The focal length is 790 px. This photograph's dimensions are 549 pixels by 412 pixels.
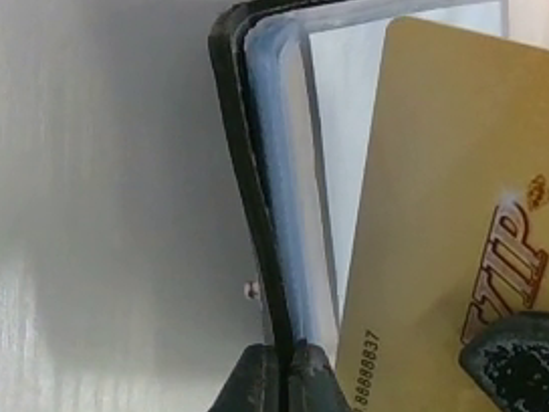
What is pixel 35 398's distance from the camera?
0.575 feet

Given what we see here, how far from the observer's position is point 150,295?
0.611ft

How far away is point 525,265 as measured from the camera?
0.412 feet

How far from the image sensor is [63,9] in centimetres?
16.4

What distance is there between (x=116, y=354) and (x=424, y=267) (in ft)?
0.271

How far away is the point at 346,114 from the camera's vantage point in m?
0.200

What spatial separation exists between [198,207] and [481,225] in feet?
0.260

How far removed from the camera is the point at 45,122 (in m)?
0.165

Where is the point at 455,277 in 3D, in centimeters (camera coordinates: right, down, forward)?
(3.1, 1.2, 13.4)

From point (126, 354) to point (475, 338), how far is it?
0.303 ft

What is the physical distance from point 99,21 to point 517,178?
0.093 meters

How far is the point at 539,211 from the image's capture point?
0.403ft

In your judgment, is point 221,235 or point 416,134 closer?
point 416,134

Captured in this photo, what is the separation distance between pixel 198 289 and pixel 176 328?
1.1cm

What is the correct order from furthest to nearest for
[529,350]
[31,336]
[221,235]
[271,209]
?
1. [221,235]
2. [31,336]
3. [271,209]
4. [529,350]

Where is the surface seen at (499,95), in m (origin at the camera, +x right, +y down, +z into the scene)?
(0.035, -0.017, 0.125)

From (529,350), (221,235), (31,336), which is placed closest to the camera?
(529,350)

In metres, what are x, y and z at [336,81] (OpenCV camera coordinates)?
(0.015, -0.030, 0.197)

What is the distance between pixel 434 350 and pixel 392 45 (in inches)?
2.09

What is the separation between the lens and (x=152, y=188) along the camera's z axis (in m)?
0.182

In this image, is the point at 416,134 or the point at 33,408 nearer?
the point at 416,134

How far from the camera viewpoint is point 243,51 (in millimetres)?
139
